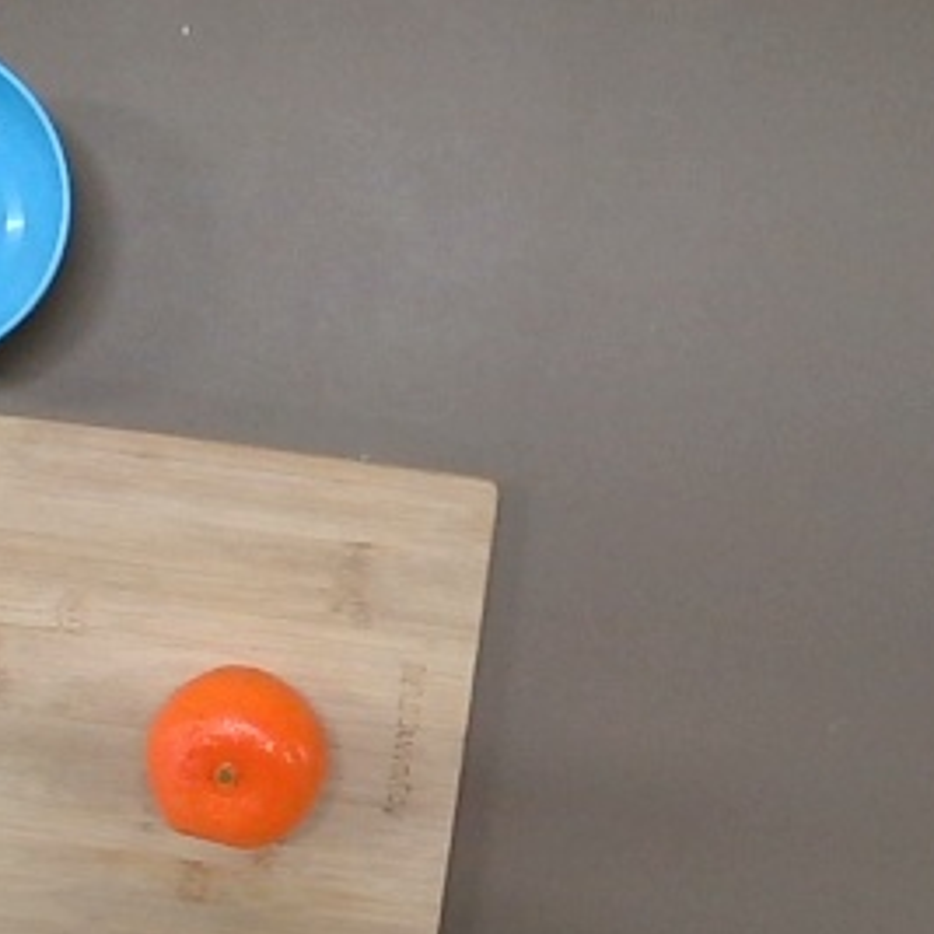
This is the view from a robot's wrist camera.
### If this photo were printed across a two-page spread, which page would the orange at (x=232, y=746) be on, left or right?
left

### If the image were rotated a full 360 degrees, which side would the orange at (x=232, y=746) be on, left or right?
left

